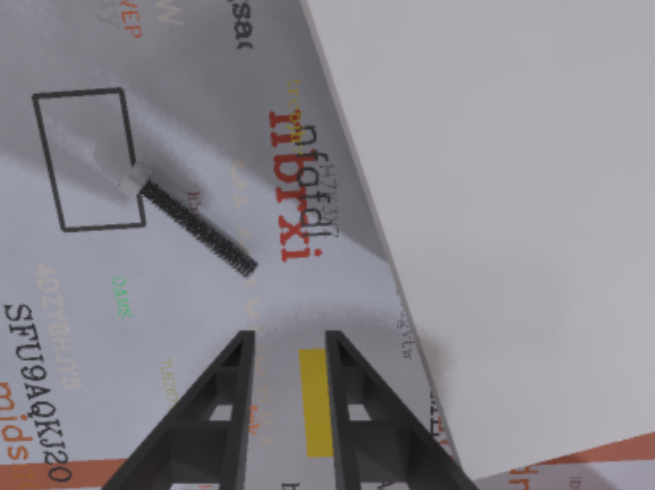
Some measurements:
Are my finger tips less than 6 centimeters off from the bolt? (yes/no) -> Yes.
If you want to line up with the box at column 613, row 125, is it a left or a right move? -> My answer: right.
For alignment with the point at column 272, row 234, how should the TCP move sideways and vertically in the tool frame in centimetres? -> It needs 0.5 centimeters to the left and 1.3 centimeters up.
